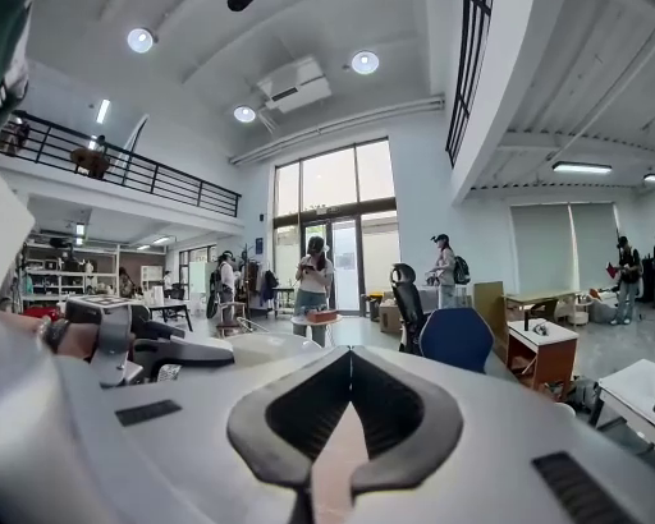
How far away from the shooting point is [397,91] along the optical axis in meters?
3.39

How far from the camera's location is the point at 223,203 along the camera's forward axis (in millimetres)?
5004

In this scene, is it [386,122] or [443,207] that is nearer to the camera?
[443,207]

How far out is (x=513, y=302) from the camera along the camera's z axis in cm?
227.9

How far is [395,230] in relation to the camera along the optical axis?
3.98m

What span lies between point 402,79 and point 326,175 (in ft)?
10.02

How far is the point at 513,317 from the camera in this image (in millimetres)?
2449

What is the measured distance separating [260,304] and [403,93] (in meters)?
6.09

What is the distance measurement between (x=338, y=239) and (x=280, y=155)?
2.96 m

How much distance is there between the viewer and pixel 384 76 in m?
3.16

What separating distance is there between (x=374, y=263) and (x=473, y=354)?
333.2 cm

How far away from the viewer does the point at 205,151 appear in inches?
170.39

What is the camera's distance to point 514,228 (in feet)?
8.73

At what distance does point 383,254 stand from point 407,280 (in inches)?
113.52

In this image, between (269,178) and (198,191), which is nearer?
(198,191)

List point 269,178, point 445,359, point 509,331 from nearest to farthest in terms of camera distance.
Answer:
point 445,359 < point 509,331 < point 269,178

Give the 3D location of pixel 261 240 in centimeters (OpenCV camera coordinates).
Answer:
(-173.2, -53.7, 499.3)

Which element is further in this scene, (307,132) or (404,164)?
(307,132)

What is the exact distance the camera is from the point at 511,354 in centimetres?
128.9

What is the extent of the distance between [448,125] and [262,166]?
16.333ft

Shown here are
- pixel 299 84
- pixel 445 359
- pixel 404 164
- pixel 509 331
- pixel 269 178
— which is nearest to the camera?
pixel 445 359

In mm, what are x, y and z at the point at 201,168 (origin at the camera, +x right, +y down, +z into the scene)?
(-3308, -2333, 4294)

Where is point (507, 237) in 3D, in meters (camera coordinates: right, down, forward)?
(3.414, -0.434, 2.739)
